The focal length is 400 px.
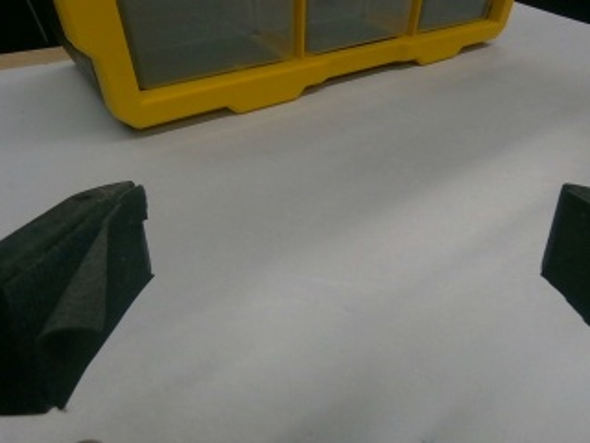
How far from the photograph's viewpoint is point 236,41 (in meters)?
0.262

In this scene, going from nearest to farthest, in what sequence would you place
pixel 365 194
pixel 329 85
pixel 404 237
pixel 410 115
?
1. pixel 404 237
2. pixel 365 194
3. pixel 410 115
4. pixel 329 85

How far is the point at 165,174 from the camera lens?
0.754ft

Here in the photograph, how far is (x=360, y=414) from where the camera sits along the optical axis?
13.0cm

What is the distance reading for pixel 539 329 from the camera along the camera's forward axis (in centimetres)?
15.4

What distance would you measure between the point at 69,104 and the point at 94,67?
0.266 feet

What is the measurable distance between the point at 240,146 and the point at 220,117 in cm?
4.1

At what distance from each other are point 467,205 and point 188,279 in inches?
5.86

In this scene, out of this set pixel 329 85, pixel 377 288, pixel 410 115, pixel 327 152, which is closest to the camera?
pixel 377 288

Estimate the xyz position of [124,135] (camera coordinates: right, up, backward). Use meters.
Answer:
(-0.107, 0.054, -0.259)

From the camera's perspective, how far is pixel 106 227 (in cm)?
7.7

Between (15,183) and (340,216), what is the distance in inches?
6.76

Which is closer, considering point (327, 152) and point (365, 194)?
point (365, 194)

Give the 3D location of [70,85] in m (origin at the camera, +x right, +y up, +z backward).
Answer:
(-0.168, 0.102, -0.313)

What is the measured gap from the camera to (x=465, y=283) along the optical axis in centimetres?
17.2

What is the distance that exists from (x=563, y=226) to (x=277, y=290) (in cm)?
11.2

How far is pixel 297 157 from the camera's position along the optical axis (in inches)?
9.64

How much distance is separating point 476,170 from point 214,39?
0.182 meters

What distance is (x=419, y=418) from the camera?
12.9 centimetres

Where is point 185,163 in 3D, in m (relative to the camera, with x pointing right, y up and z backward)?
(-0.063, 0.034, -0.237)

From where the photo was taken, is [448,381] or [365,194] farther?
[365,194]

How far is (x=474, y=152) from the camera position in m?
0.254

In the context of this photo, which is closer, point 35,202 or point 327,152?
point 35,202
